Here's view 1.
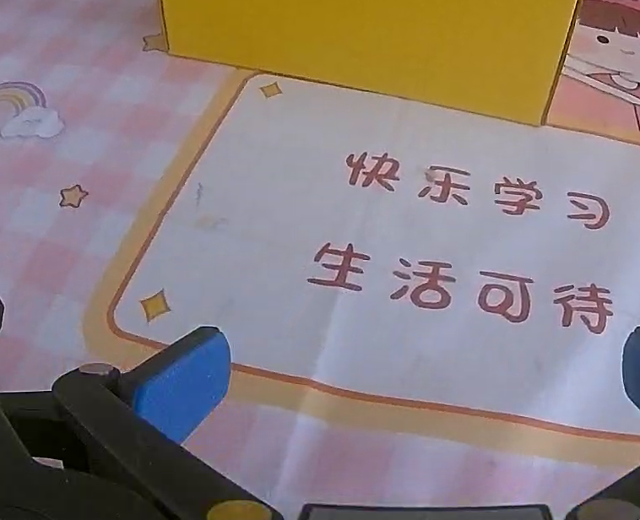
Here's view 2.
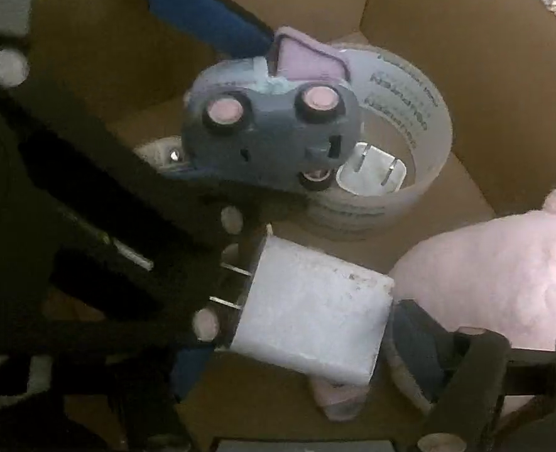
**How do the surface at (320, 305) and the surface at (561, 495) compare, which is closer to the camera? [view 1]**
the surface at (561, 495)

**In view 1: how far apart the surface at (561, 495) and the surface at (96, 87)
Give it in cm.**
33.6 cm

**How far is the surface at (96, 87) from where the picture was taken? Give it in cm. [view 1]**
36.6 cm

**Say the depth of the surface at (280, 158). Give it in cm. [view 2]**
15.5 cm

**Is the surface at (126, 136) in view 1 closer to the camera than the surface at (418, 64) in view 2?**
no

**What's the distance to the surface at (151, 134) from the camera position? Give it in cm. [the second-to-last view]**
33.7 cm

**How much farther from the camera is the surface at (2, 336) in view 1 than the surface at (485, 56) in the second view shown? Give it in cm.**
7.9 cm

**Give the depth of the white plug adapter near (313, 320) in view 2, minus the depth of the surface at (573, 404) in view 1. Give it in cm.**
-9.4 cm

